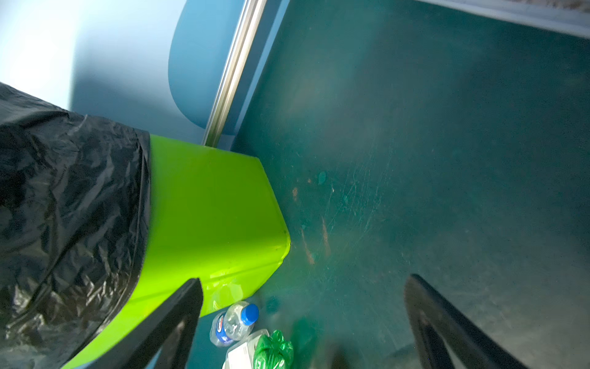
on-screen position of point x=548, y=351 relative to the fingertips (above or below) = Below
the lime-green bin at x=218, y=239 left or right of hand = Left
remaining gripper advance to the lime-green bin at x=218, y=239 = 15.7 cm
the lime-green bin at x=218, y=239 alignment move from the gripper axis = Left by 10.4 cm, down by 12.3 cm
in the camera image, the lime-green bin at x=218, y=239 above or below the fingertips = Above
